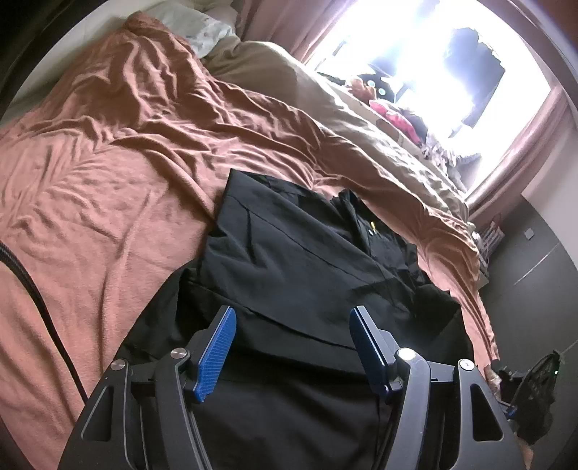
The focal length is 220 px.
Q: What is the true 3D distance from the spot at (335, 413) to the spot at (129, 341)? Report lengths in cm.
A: My estimate is 19.5 cm.
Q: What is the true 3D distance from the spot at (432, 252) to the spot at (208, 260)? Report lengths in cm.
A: My estimate is 66.8 cm.
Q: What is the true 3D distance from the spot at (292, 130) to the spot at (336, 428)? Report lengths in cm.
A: My estimate is 61.8 cm.
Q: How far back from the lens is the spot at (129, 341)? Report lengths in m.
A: Around 0.124 m.
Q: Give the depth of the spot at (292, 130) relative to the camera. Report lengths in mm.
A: 532 mm from the camera.
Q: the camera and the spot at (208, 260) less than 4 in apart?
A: No.
